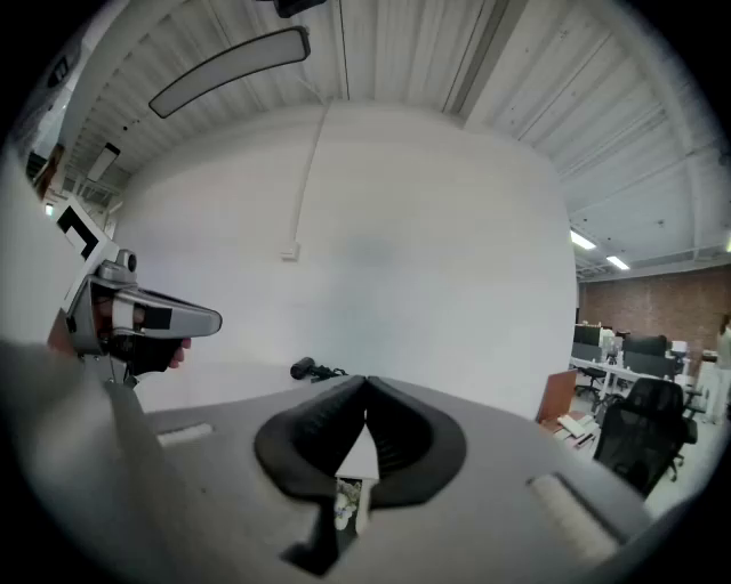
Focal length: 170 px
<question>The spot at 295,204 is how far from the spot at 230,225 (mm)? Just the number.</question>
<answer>433</answer>
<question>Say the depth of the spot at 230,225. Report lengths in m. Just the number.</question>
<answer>0.824</answer>
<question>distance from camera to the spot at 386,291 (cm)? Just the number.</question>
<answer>80.8</answer>
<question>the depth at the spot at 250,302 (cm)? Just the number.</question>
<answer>80.0</answer>
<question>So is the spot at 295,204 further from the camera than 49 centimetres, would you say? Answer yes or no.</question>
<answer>yes</answer>
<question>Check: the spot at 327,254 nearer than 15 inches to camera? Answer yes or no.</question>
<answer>no</answer>
